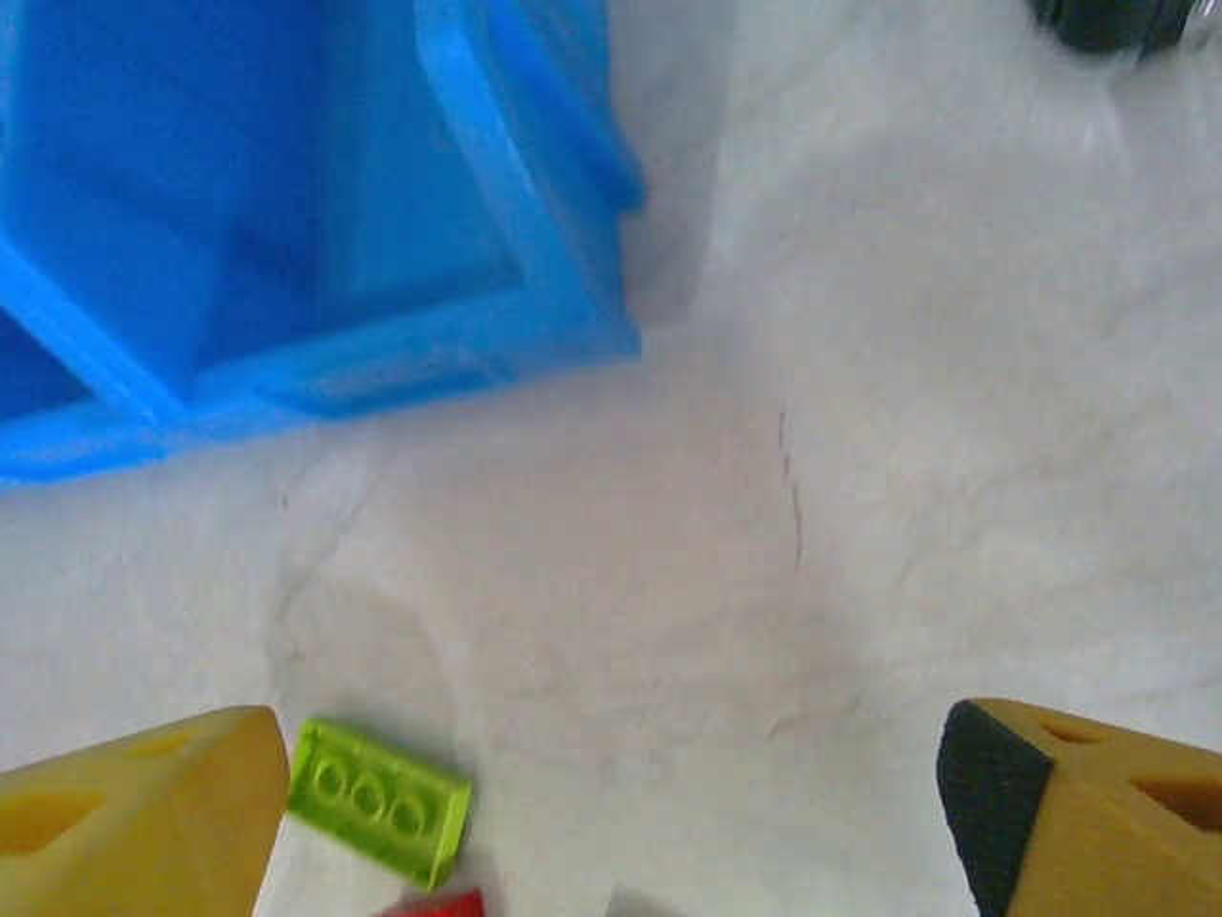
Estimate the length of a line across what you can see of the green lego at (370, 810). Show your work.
Actual size: about 3.4 cm
Edge pixels: (354, 850), (398, 748)
Size in the image = sqrt((398 - 354)^2 + (850 - 748)^2) = 111 px
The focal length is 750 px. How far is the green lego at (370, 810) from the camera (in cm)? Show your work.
Distance from the camera = focal length * actual size / size in the image = 750 * 3.4 / 111 = 23.0 cm
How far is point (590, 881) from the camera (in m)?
0.214
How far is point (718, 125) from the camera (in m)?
0.240
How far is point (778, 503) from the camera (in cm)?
21.2
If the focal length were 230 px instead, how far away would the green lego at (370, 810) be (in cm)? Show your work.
Distance from the camera = focal length * actual size / size in the image = 230 * 3.4 / 111 = 7.0 cm
